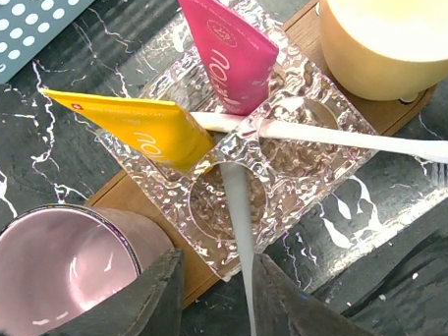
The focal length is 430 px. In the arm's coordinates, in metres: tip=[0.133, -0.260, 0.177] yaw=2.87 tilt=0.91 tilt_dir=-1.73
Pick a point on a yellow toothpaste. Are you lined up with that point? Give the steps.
Yellow toothpaste: pixel (139, 129)
Where the gripper would land if it went straight down: (232, 251)
Error right in the image ≈ -0.030 m
Error up in the image ≈ 0.048 m
Image right, in the arm's axes = (cos(yaw), sin(yaw)) = (cos(2.87), sin(2.87)) = (-0.963, 0.268)
Image up, in the arm's axes = (-sin(yaw), cos(yaw)) = (-0.268, -0.963)
Move = error right × image right + error up × image up = -0.030 × (-0.963, 0.268) + 0.048 × (-0.268, -0.963) = (0.016, -0.054) m
Goal = tip + move = (0.133, -0.260) + (0.016, -0.054) = (0.149, -0.314) m
Distance to move = √(0.016² + (-0.054)²) = 0.056 m
Lined up (within 0.02 m)? 0.056 ≥ 0.02, so no
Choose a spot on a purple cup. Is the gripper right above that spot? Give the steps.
Purple cup: pixel (59, 275)
Where the gripper would land if it went straight down: (232, 251)
Error right in the image ≈ -0.121 m
Error up in the image ≈ -0.022 m
Image right, in the arm's axes = (cos(yaw), sin(yaw)) = (cos(2.87), sin(2.87)) = (-0.963, 0.268)
Image up, in the arm's axes = (-sin(yaw), cos(yaw)) = (-0.268, -0.963)
Move = error right × image right + error up × image up = -0.121 × (-0.963, 0.268) + (-0.022) × (-0.268, -0.963) = (0.122, -0.011) m
Goal = tip + move = (0.133, -0.260) + (0.122, -0.011) = (0.255, -0.271) m
Distance to move = √(0.122² + (-0.011)²) = 0.122 m
Lined up (within 0.02 m)? 0.122 ≥ 0.02, so no
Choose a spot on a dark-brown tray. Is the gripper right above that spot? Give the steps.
Dark-brown tray: pixel (121, 194)
Where the gripper would land if it went straight down: (232, 251)
Error right in the image ≈ -0.087 m
Error up in the image ≈ 0.033 m
Image right, in the arm's axes = (cos(yaw), sin(yaw)) = (cos(2.87), sin(2.87)) = (-0.963, 0.268)
Image up, in the arm's axes = (-sin(yaw), cos(yaw)) = (-0.268, -0.963)
Move = error right × image right + error up × image up = -0.087 × (-0.963, 0.268) + 0.033 × (-0.268, -0.963) = (0.075, -0.055) m
Goal = tip + move = (0.133, -0.260) + (0.075, -0.055) = (0.208, -0.315) m
Distance to move = √(0.075² + (-0.055)²) = 0.093 m
Lined up (within 0.02 m)? 0.093 ≥ 0.02, so no
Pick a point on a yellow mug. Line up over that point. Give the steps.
Yellow mug: pixel (414, 29)
Where the gripper would land if it went straight down: (232, 251)
Error right in the image ≈ 0.075 m
Error up in the image ≈ 0.090 m
Image right, in the arm's axes = (cos(yaw), sin(yaw)) = (cos(2.87), sin(2.87)) = (-0.963, 0.268)
Image up, in the arm's axes = (-sin(yaw), cos(yaw)) = (-0.268, -0.963)
Move = error right × image right + error up × image up = 0.075 × (-0.963, 0.268) + 0.090 × (-0.268, -0.963) = (-0.096, -0.067) m
Goal = tip + move = (0.133, -0.260) + (-0.096, -0.067) = (0.037, -0.327) m
Distance to move = √((-0.096)² + (-0.067)²) = 0.117 m
Lined up to begin with (within 0.02 m)? 0.117 ≥ 0.02, so no
